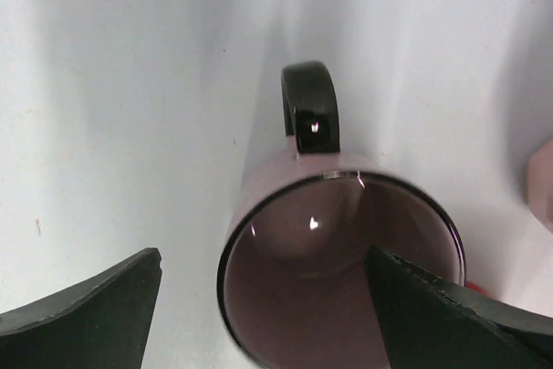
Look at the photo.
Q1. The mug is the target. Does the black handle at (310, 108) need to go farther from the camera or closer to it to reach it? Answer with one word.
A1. farther

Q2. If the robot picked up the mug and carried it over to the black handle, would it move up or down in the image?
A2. up

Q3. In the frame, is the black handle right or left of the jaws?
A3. right

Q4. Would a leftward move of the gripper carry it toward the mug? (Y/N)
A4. N

